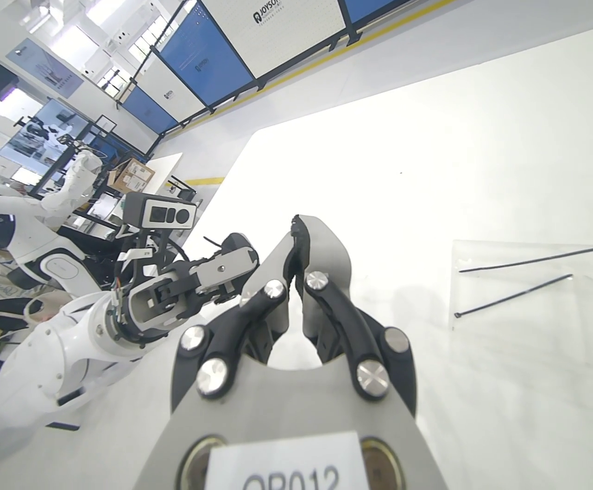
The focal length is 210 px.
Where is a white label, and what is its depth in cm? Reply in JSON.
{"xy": [328, 461], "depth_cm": 4.4}
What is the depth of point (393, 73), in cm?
150.5
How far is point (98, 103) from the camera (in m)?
3.432
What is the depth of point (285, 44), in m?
2.089
